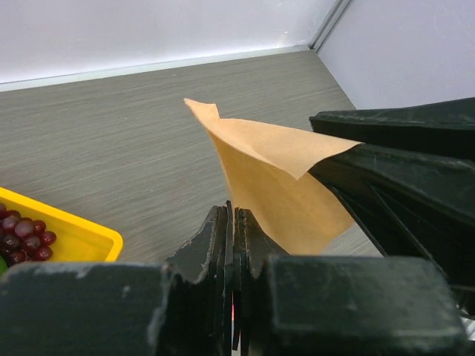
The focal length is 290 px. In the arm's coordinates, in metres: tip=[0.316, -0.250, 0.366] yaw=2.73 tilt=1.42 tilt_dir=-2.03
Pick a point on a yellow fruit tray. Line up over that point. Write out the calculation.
Yellow fruit tray: at (83, 241)
Going straight down, the gripper lands at: (167, 303)
Gap right in the picture ≈ -0.134 m
Gap up in the picture ≈ 0.081 m
Picture right, in the arm's axes = (cos(yaw), sin(yaw)) = (cos(2.73), sin(2.73)) = (-0.916, 0.400)
Picture up, in the arm's axes = (-sin(yaw), cos(yaw)) = (-0.400, -0.916)
Move = gap right · picture right + gap up · picture up = -0.134 · (-0.916, 0.400) + 0.081 · (-0.400, -0.916) = (0.090, -0.128) m
New position = tip + move = (0.316, -0.250) + (0.090, -0.128) = (0.406, -0.378) m
Distance to move = √(0.090² + (-0.128)²) = 0.156 m
Lined up to begin with (within 0.02 m)? 0.156 ≥ 0.02, so no
